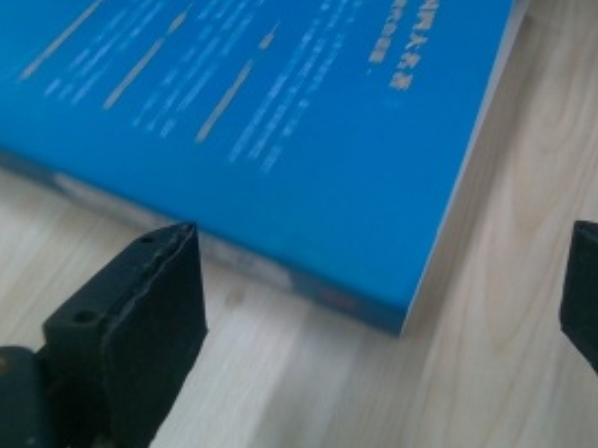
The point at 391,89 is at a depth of 15.5 cm.
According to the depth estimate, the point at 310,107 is 15.6 cm from the camera.
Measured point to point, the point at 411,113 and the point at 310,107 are 3.3 cm apart.
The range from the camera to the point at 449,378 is 13.9 cm.
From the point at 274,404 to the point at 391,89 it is 10.5 cm.
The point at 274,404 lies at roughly 13.9 cm from the camera.
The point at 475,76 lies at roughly 15.3 cm from the camera.
